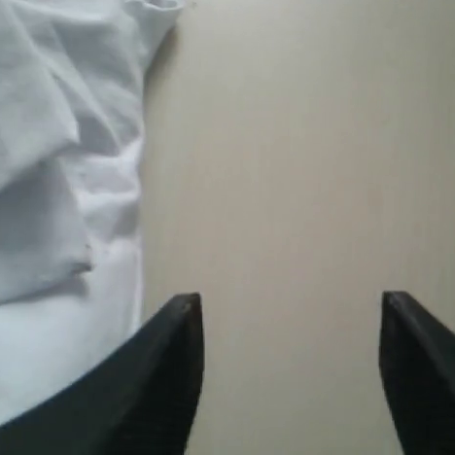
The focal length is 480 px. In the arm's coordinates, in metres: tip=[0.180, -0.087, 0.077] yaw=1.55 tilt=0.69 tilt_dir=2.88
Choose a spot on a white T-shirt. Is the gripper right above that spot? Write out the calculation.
White T-shirt: at (48, 183)
Going straight down, the gripper lands at: (247, 339)
Error right in the picture ~ -0.075 m
Error up in the picture ~ 0.049 m
Picture right, in the arm's axes = (cos(yaw), sin(yaw)) = (cos(1.55), sin(1.55)) = (0.021, 1.000)
Picture up, in the arm's axes = (-sin(yaw), cos(yaw)) = (-1.000, 0.021)
Move = error right * picture right + error up * picture up = -0.075 * (0.021, 1.000) + 0.049 * (-1.000, 0.021) = (-0.051, -0.074) m
New position = tip + move = (0.180, -0.087) + (-0.051, -0.074) = (0.129, -0.161) m
Length of the move = sqrt((-0.051)**2 + (-0.074)**2) = 0.090 m
Lined up (within 0.02 m)? 0.090 >= 0.02, so no
